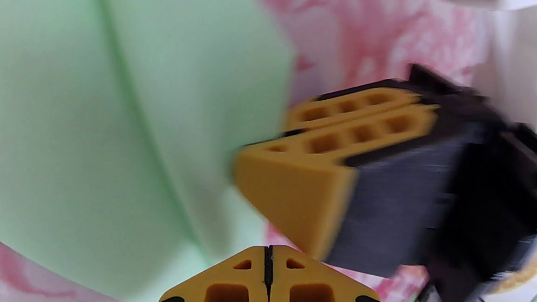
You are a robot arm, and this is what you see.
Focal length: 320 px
In the wrist view, how should the gripper be shifted to sit in line with the pale green paper sheet seen at (129,59), in millimetres? Leave out the unit. Count right and up as positive.
-32, +57

How far ahead, along the approach direction, is the pale green paper sheet seen at (129,59) from the gripper fingers, in millimetres? Leave out the unit.
18

